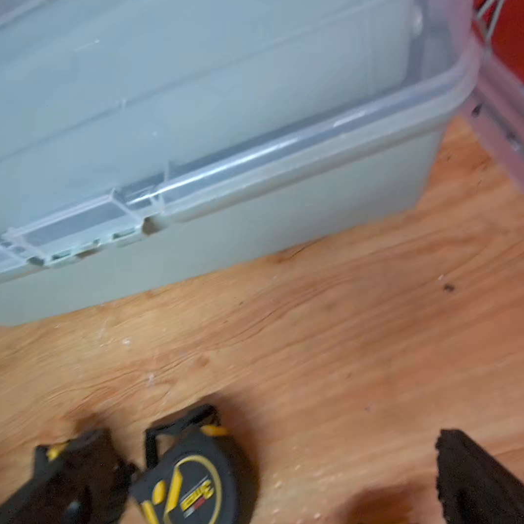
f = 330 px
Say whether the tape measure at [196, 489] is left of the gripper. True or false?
true
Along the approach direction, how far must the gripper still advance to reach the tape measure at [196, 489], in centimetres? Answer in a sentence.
Looking down the gripper's axis, the fingertips are behind the tape measure at [196, 489] by 5.5 centimetres.
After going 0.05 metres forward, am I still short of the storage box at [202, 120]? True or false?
true
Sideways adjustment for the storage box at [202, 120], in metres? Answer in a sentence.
The lateral move that lines the hand up with the storage box at [202, 120] is 0.041 metres left.
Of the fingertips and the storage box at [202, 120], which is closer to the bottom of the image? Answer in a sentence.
The fingertips are nearer the bottom of the image than the storage box at [202, 120].
